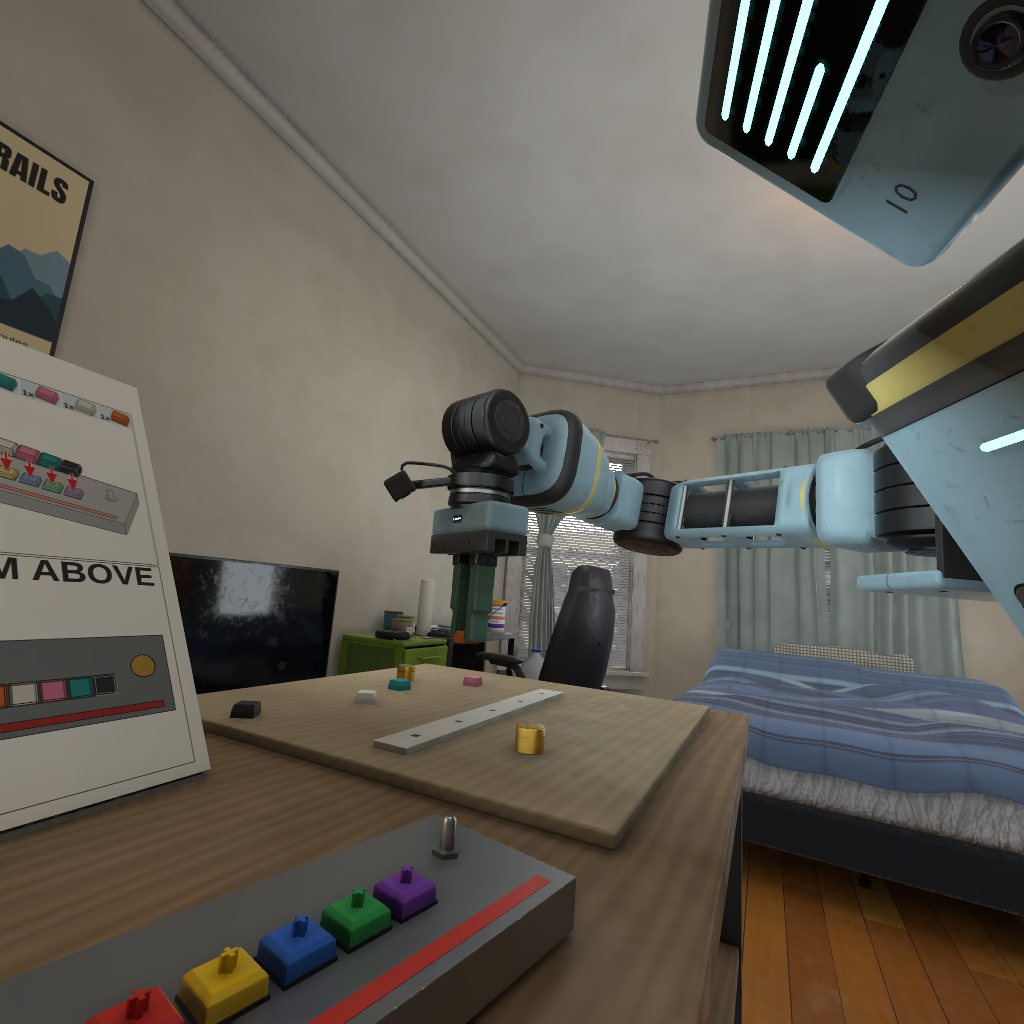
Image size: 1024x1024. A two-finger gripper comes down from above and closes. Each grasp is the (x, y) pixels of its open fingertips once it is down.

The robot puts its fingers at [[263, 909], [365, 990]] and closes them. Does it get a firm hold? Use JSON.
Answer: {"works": true}

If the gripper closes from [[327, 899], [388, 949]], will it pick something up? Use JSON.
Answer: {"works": true}

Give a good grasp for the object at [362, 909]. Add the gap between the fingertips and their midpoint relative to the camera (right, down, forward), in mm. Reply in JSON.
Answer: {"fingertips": [[263, 923], [336, 984]], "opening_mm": 37, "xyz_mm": [-58, 119, 140]}

